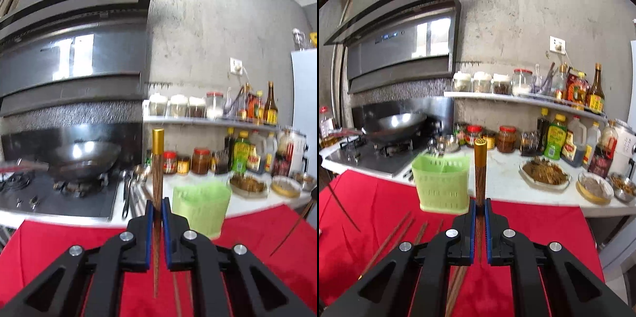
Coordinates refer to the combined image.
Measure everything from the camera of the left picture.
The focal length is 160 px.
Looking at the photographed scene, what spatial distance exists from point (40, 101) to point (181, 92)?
2.427 feet

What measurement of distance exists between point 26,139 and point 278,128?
1.48m

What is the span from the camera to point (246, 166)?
2.877 feet

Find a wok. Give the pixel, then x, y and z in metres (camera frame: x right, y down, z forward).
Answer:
[84,159], at (-0.344, 0.001, 0.703)

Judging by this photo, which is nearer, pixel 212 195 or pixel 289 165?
pixel 212 195

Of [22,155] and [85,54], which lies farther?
[22,155]

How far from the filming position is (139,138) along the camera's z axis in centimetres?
81.1

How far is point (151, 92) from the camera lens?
0.75m

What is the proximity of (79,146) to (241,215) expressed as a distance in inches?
30.14

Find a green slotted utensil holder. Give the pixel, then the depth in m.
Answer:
(201,210), 0.342 m

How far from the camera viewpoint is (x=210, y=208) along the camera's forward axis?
35.1 cm

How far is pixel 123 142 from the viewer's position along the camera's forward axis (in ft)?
2.65

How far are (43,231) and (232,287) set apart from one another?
50.9 cm

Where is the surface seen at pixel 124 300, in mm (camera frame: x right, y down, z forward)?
(-64, 268, 214)

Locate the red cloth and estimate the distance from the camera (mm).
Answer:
[49,244], 314 mm

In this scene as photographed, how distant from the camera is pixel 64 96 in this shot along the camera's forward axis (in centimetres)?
65.9

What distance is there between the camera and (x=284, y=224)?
0.40 m

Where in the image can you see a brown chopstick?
(156, 177)

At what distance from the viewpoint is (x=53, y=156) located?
63.1 cm

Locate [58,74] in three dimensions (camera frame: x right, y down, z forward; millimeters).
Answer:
(-483, -420, 599)

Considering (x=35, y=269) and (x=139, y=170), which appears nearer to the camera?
(x=35, y=269)
